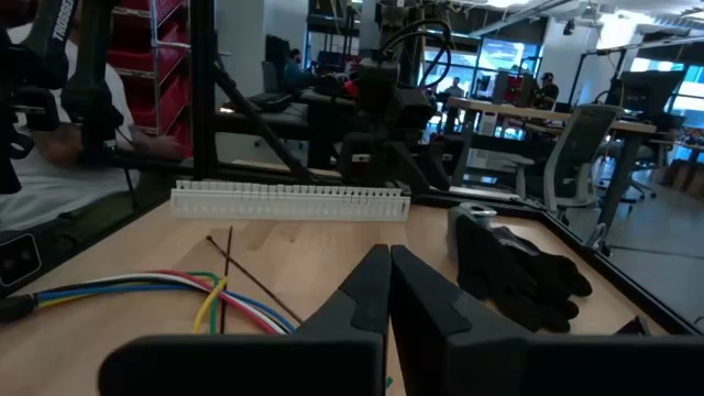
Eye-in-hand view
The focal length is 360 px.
From where this photo was taken, how far away is the spot at <230, 23>? Roughly is fine. Don't use digits.
four hundred twenty-seven centimetres
closer one? the spot at <24, 377> / the spot at <634, 101>
the spot at <24, 377>
How far from the camera would you say the spot at <15, 308> is? Roughly is fine. Don't use digits.
thirty-two centimetres
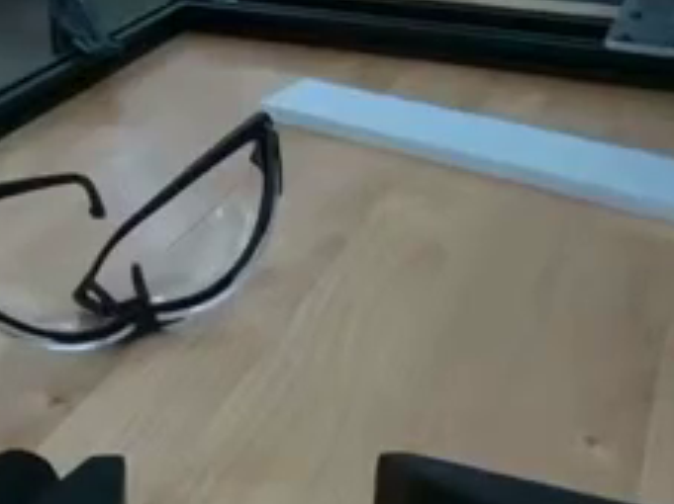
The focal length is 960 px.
From where this photo was taken, how far away is the spot at <414, 378>? Roughly is fine. Don't use digits.
thirty-four centimetres
closer one? the spot at <1, 28> / the spot at <651, 63>
the spot at <651, 63>
How far from the camera would you say the spot at <57, 303> is? Roughly is fine. Don't use digits.
thirty-seven centimetres
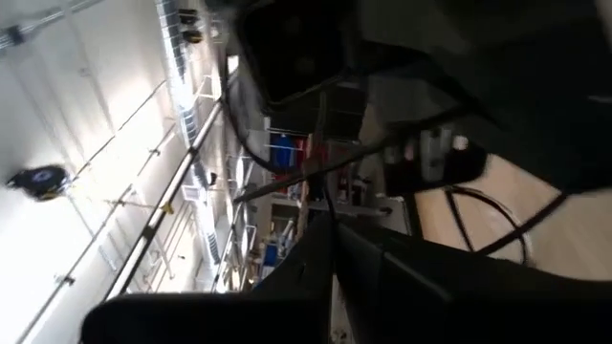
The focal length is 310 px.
From where this photo was taken, how far away is the spot at <60, 124>? Roughly is fine. Don't use digits.
two hundred sixty-one centimetres
closer one? the spot at <537, 96> / the spot at <293, 17>
the spot at <537, 96>
How far from the camera would you say the spot at <120, 227> is? Roughly is fine. Don't use digits.
three hundred forty-five centimetres
